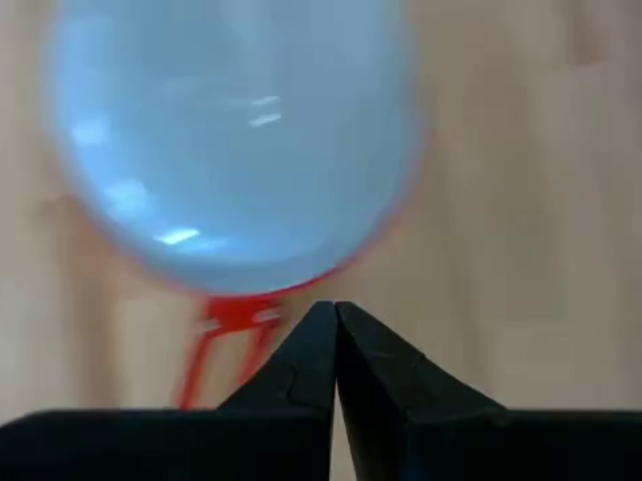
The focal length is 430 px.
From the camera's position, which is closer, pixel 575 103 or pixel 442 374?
pixel 442 374

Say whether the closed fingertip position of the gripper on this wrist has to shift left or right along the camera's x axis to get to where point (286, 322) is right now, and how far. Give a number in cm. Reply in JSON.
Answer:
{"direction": "left", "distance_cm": 2.5}

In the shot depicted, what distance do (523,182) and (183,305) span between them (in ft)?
0.74

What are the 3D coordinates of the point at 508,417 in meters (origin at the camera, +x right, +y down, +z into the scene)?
(0.016, 0.015, 0.037)

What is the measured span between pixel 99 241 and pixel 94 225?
0.44 inches

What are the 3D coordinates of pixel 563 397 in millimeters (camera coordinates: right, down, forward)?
(145, 95, 266)

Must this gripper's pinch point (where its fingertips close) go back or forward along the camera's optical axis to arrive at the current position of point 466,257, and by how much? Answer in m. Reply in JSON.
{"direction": "forward", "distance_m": 0.163}

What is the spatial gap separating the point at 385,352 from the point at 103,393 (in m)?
0.25

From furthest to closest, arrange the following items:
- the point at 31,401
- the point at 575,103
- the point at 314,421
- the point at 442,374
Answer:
the point at 575,103 > the point at 31,401 > the point at 442,374 > the point at 314,421

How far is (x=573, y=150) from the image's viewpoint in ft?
0.92

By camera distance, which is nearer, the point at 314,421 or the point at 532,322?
the point at 314,421

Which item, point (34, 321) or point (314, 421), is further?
point (34, 321)

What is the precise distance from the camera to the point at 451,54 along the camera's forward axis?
283mm

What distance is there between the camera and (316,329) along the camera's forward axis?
8.6 centimetres

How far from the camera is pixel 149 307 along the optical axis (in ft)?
0.87

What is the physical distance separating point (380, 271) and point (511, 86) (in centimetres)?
14.5

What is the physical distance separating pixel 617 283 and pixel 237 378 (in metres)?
0.24

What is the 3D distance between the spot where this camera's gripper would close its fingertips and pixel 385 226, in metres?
0.17

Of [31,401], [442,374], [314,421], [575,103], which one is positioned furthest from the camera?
[575,103]

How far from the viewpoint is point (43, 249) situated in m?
0.27

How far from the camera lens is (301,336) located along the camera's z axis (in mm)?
82

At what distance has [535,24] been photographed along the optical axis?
0.938ft

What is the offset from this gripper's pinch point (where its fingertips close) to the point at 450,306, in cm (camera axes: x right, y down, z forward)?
(7.5, 2.0, 16.0)

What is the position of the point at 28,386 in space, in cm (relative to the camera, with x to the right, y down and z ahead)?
(-18.6, 9.3, 26.1)

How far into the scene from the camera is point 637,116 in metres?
0.28

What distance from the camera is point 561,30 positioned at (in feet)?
0.94

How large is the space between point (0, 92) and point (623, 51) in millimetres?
407
